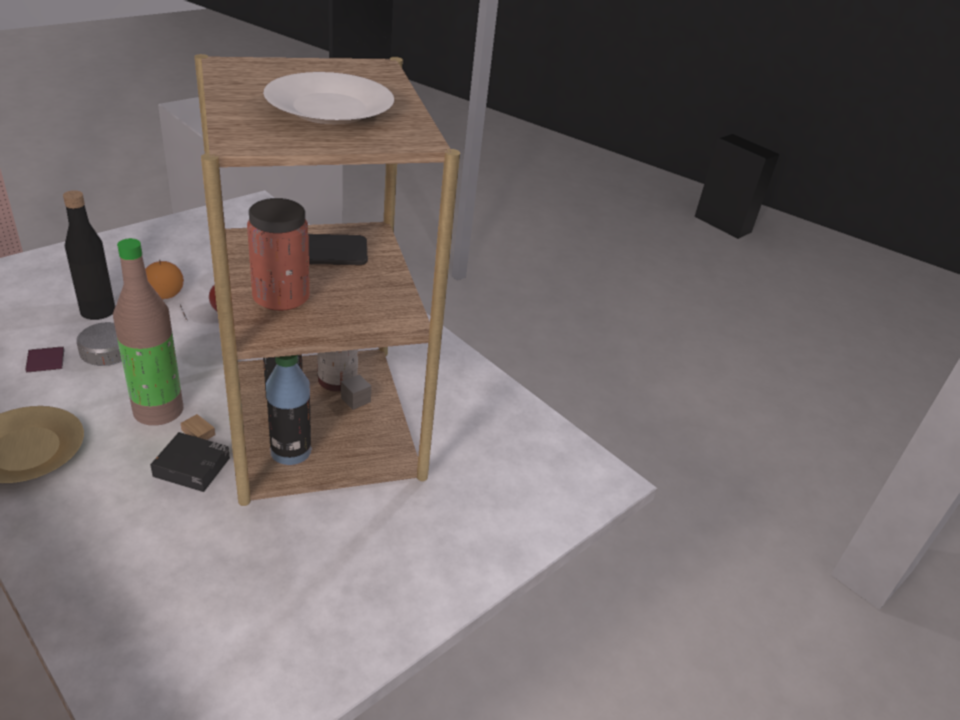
How far is the box at 190,461 from me, looking through this camera?
A: 3.8 feet B: 5.9 feet
=> A
If you measured straight from the box at 190,461 to the block at 198,427 with a ruler, what would you get?
A: 0.3 feet B: 0.4 feet
=> A
What's the camera depth reading for the tile at 44,359?
A: 6.7 feet B: 15.2 feet C: 10.1 feet D: 4.4 feet
=> D
How far into the scene is the block at 198,427, counting from the camera?
A: 8.9 feet B: 4.1 feet C: 42.1 feet D: 19.3 feet
=> B
Depth-wise, which is further back, pixel 261,426 or pixel 436,193?
A: pixel 261,426 B: pixel 436,193
=> B
